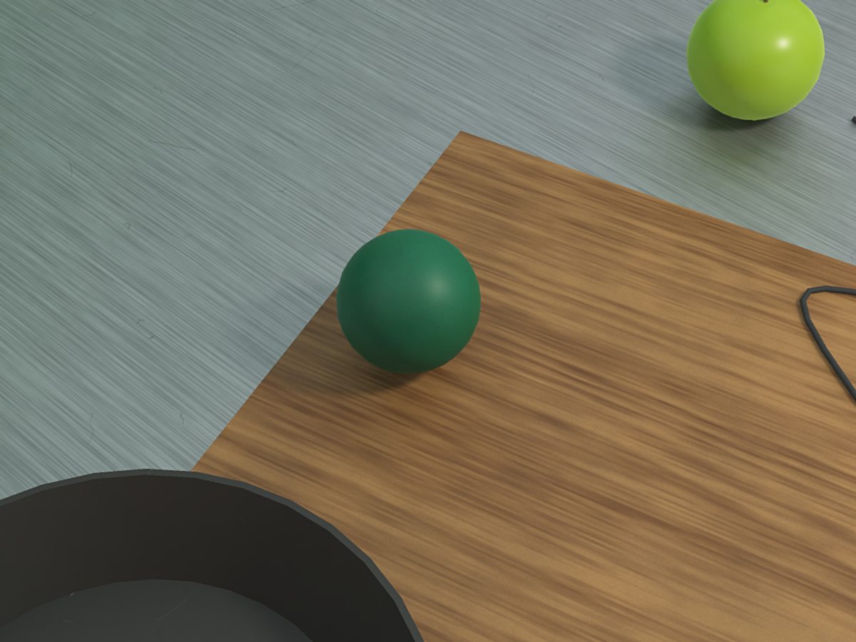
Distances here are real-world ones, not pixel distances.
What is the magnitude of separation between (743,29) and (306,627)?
1.272 ft

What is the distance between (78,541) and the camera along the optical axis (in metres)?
0.538

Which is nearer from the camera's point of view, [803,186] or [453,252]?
[453,252]

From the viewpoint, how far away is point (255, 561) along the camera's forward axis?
21.09 inches

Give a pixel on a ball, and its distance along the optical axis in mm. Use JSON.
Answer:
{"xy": [408, 301], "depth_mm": 576}

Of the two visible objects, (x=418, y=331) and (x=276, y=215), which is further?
(x=276, y=215)

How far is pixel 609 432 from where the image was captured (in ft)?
1.970

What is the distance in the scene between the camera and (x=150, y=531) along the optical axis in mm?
541

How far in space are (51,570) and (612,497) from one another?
23.8 centimetres

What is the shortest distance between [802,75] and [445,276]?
0.251 meters

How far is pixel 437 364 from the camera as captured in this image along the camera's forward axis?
59.9cm

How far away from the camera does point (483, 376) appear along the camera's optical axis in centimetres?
62.3

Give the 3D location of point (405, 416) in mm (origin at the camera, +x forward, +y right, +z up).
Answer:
(608, -10, -44)

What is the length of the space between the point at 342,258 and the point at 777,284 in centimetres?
21.9

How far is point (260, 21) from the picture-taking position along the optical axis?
81.0 cm

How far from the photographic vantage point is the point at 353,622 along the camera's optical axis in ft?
1.678

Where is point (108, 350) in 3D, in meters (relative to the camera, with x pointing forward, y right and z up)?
(0.637, -0.154, -0.014)

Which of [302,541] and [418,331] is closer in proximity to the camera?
[302,541]
